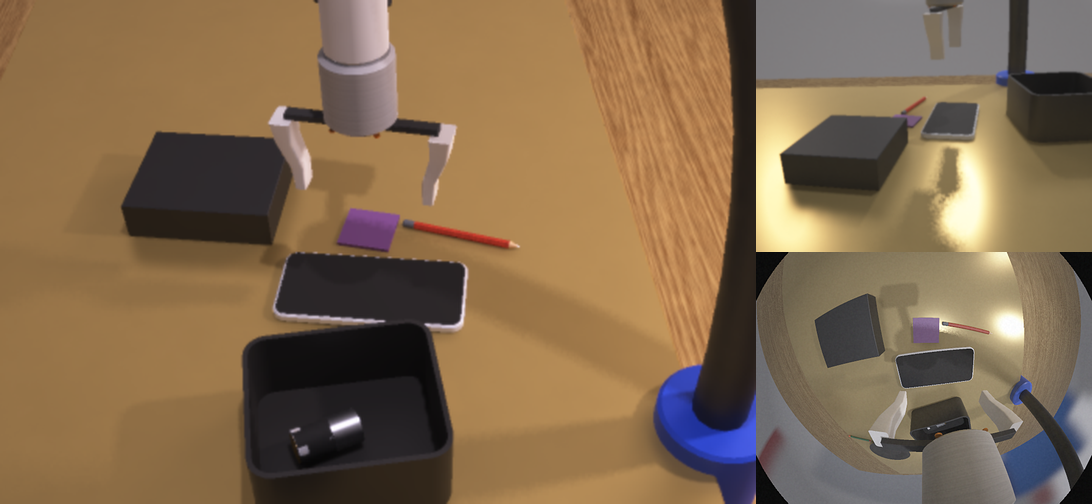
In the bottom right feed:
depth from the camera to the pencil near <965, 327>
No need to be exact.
19cm.
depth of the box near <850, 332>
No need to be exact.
16cm.
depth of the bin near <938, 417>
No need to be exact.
24cm.
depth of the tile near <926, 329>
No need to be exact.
20cm.
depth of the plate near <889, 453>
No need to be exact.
43cm.
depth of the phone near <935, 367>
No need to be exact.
23cm.
